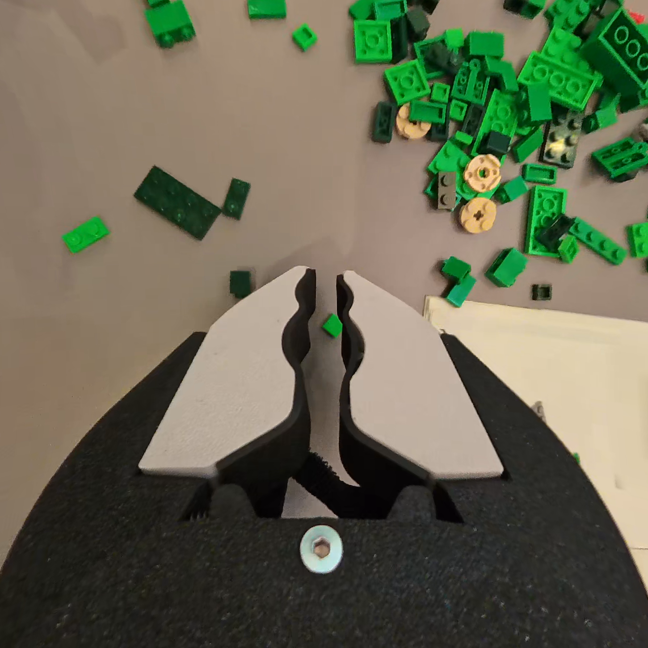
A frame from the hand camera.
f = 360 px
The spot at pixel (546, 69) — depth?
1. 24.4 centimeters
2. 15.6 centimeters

2. 15.6 centimeters

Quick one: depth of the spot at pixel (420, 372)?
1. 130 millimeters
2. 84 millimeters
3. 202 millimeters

2. 84 millimeters

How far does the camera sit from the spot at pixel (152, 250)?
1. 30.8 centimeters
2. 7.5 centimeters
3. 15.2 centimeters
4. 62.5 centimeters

3. 15.2 centimeters

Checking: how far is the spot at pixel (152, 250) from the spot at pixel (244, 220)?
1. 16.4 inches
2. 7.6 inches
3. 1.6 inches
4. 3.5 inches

3. 1.6 inches

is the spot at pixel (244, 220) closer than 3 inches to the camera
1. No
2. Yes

1. No

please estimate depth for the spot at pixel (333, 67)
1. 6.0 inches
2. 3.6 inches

1. 6.0 inches

